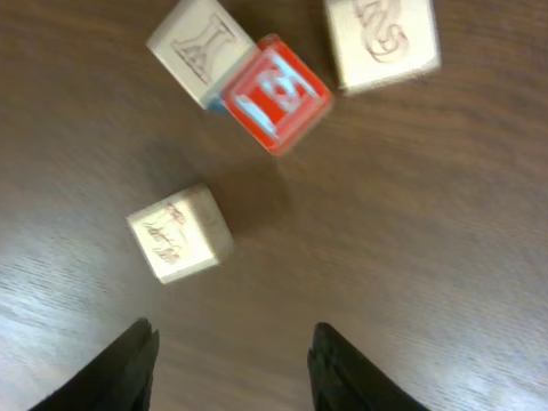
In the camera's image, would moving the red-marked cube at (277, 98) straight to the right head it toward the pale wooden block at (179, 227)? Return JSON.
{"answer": "no"}
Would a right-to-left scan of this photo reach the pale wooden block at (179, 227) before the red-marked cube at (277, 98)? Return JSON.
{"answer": "no"}
